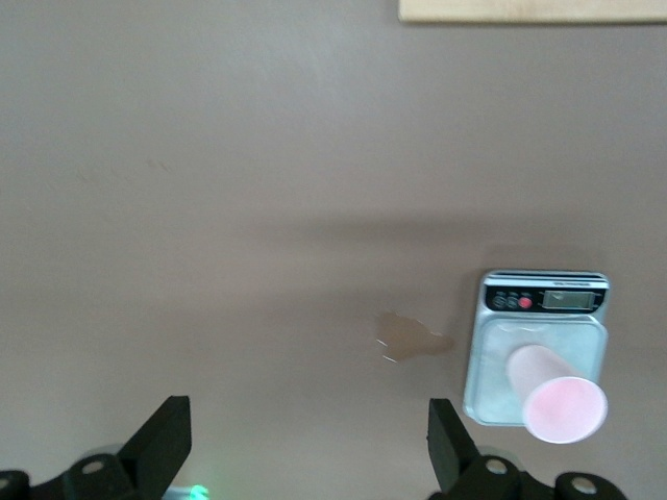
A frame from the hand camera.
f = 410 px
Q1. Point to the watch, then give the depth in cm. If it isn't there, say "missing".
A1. missing

Q2. Work out how far the pink cup is from the camera's viewpoint. Round it. If it isn't there, say "missing".
A2. 39 cm

